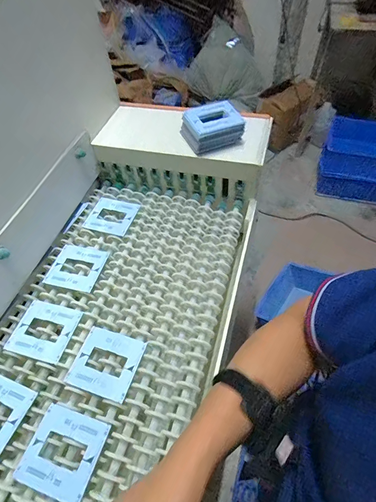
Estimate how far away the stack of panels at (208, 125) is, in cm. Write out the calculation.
Edges: (182, 136), (243, 117)
True size ≈ 14.9 cm
Apparent size = √((243 - 182)² + (136 - 117)²) = 64 px
Focal length ≈ 310 px
Depth = focal length × true size / apparent size = 310 × 14.9 / 64 = 72.2 cm
